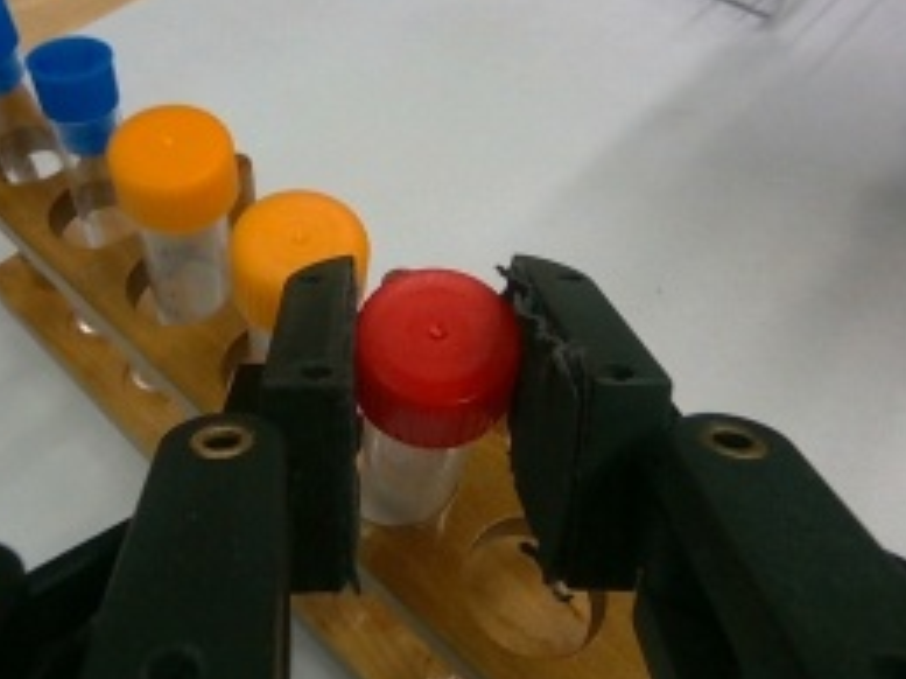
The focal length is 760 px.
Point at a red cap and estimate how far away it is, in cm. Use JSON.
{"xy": [435, 327], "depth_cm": 8.5}
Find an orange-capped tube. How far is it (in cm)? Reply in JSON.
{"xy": [302, 229], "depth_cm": 9.8}
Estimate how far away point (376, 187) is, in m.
0.30
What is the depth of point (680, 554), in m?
0.07
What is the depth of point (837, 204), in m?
0.29
